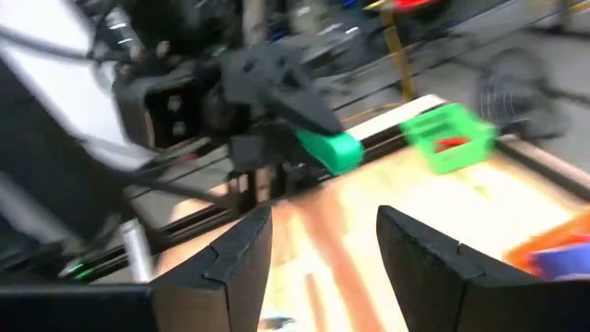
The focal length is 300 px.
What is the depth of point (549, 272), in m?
0.304
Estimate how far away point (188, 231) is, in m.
0.694
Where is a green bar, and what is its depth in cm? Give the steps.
Pixel: (329, 149)
Endpoints: (316, 159), (340, 133)
Size in the image = sqrt((340 - 316)**2 + (159 - 133)**2) = 35 px
Actual size ~ 1.9 cm
Distance = focal length * actual size / size in the image = 300 * 1.9 / 35 = 16.3 cm
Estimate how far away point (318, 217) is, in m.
0.590
